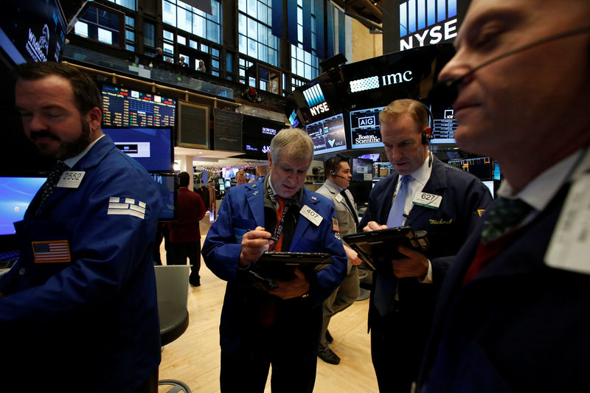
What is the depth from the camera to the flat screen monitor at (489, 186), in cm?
371.9
